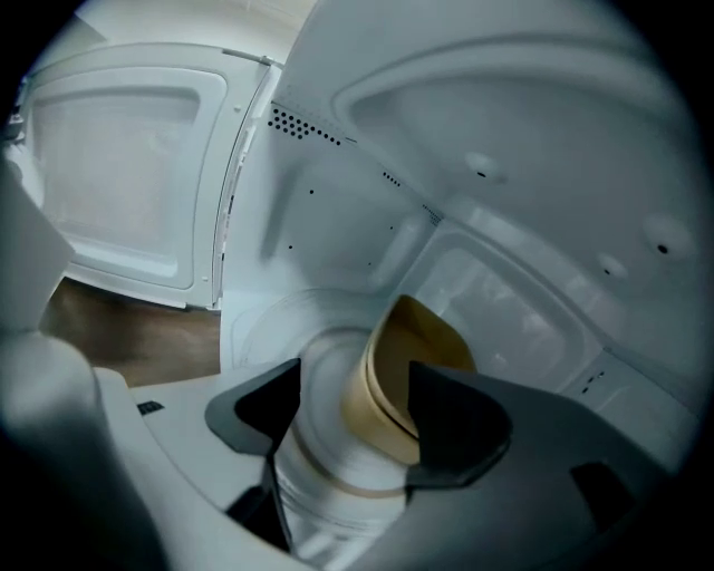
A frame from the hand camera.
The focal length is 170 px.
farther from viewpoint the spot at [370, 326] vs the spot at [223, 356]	The spot at [370, 326]
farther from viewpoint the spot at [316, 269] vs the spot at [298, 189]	The spot at [316, 269]
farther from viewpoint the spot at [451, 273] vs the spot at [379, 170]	The spot at [451, 273]
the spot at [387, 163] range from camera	145 mm
